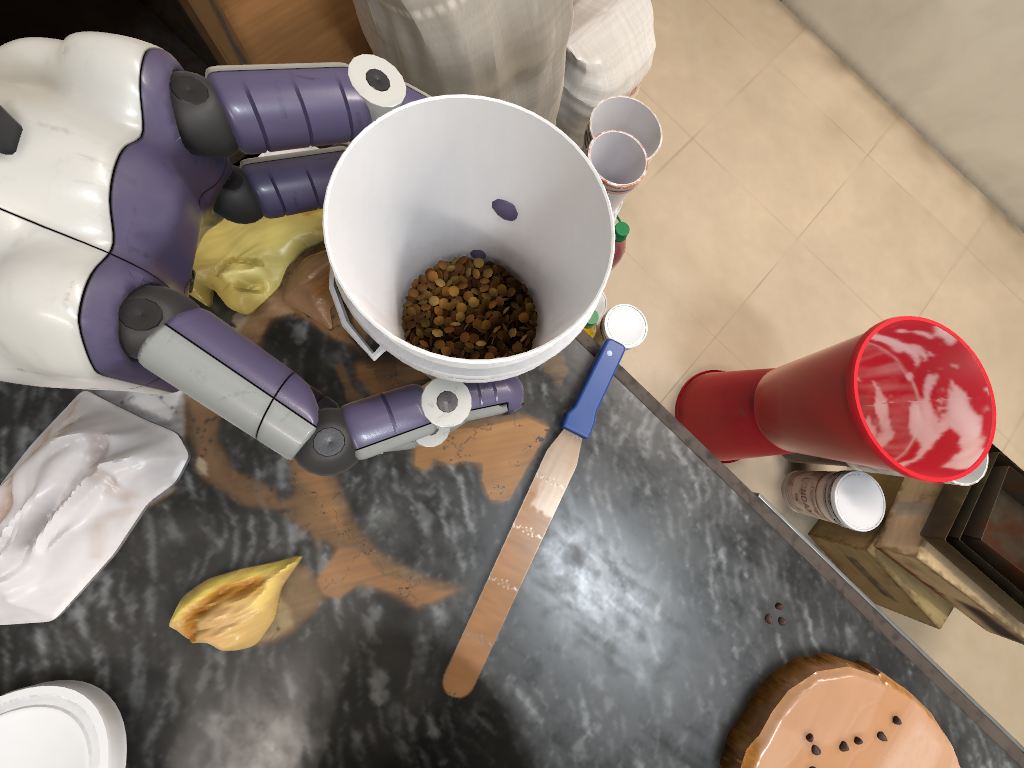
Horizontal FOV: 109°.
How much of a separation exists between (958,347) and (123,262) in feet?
4.16

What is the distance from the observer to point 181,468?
0.26m

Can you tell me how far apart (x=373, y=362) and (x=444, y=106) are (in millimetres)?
188

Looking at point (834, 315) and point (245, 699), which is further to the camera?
point (834, 315)

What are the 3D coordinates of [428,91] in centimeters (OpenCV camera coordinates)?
(-15.5, -54.3, 67.5)

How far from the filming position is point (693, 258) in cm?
141.9

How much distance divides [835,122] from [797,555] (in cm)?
220.9

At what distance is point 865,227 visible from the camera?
5.115 feet

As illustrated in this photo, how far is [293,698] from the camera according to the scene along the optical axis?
0.826 feet

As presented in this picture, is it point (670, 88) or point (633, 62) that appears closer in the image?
point (633, 62)

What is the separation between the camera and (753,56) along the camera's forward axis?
1.62m

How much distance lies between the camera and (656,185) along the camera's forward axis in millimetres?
1446

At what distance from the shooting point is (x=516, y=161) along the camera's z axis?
18.6cm

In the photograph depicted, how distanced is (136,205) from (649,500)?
34.9 centimetres

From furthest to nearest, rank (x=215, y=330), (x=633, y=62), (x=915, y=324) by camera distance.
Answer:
(x=633, y=62), (x=915, y=324), (x=215, y=330)

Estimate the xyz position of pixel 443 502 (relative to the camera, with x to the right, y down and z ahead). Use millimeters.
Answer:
(-54, 93, 284)

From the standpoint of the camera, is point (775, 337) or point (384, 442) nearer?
point (384, 442)

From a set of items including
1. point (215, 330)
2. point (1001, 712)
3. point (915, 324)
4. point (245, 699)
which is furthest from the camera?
point (1001, 712)

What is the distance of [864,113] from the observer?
1658 millimetres

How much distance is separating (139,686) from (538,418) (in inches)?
12.81

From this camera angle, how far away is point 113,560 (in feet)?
0.82

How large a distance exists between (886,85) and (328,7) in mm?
2352

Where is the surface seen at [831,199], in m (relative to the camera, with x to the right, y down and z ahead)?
(1.368, -0.790, 1.557)
